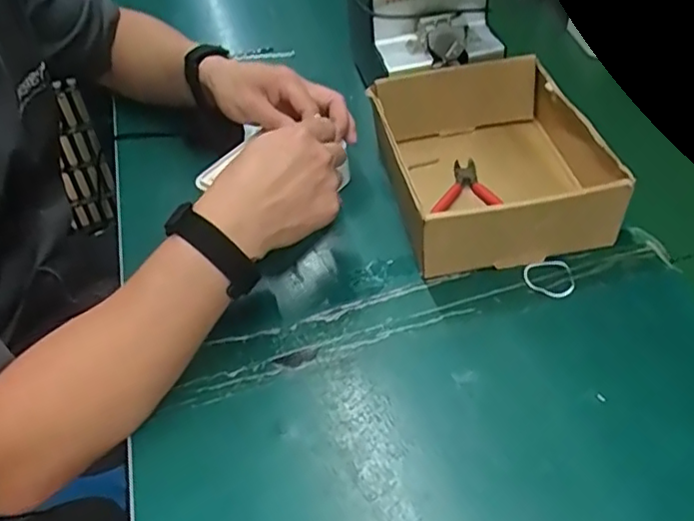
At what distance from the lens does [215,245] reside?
444 millimetres

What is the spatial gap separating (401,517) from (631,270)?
27.3 cm

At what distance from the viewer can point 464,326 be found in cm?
48.4

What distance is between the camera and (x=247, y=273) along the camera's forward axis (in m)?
0.458

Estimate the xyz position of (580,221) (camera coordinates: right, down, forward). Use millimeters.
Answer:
(185, -31, 495)

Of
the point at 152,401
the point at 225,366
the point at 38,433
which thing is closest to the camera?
the point at 38,433

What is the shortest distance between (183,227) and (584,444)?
1.007 ft

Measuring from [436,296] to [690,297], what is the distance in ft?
0.631

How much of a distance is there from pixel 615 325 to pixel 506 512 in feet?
0.550

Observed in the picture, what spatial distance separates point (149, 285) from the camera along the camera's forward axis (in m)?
0.420

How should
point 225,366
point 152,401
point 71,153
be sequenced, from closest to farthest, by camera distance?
1. point 152,401
2. point 225,366
3. point 71,153

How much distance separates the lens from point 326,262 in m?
0.562

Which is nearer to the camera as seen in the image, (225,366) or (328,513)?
(328,513)

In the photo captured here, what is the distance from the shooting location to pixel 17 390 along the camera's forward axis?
398 millimetres

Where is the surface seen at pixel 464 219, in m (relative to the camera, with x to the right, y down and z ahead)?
(0.090, -0.032, 0.479)

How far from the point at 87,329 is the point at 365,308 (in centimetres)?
20.8

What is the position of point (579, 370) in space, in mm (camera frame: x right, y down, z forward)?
(165, 78, 444)

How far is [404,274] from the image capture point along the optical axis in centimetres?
52.6

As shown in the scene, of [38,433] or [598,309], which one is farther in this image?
[598,309]

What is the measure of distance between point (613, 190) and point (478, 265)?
0.387 feet

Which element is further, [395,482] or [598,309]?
[598,309]

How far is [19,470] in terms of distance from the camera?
15.74 inches

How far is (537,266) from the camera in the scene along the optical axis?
515 mm
